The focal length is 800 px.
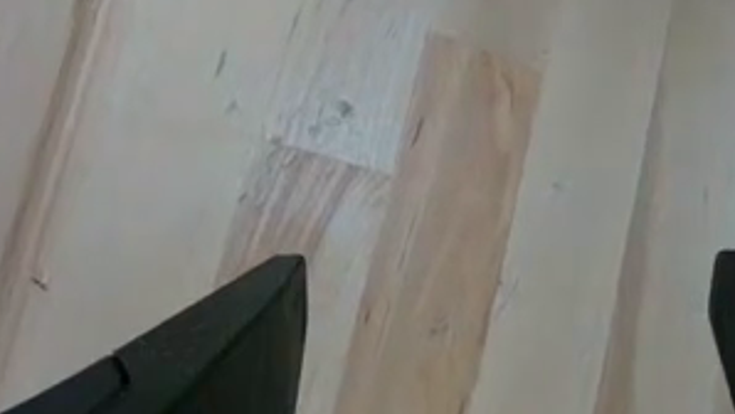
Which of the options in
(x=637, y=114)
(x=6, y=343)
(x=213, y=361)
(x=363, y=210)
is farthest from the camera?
(x=637, y=114)

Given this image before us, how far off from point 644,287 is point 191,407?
230 mm

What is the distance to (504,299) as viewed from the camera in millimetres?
262

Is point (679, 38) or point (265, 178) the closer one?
point (265, 178)

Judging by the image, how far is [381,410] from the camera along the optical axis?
25.2 cm

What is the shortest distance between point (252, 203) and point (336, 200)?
0.025 metres

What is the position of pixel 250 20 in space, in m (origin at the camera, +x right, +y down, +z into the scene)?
(-0.035, -0.057, 0.244)

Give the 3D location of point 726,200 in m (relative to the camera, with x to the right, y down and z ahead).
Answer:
(0.131, -0.002, 0.282)

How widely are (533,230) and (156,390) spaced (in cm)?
20.7

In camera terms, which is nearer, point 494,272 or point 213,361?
point 213,361

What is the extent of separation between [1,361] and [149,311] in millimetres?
39

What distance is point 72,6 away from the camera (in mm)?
233

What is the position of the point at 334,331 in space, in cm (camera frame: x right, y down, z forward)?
(-0.9, 3.8, 24.9)

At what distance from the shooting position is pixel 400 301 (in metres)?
0.254

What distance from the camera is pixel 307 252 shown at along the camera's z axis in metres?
0.247

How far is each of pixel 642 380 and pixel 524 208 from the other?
0.242 ft

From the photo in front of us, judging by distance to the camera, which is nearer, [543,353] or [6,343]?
[6,343]

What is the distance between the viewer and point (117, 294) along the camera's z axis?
235 millimetres

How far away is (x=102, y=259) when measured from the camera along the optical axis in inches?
9.23

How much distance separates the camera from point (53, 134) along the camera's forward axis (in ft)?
0.760

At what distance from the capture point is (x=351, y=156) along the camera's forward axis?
251mm

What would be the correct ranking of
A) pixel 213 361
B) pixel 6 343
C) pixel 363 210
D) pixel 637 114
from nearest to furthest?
1. pixel 213 361
2. pixel 6 343
3. pixel 363 210
4. pixel 637 114

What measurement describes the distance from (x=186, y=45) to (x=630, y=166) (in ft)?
0.502
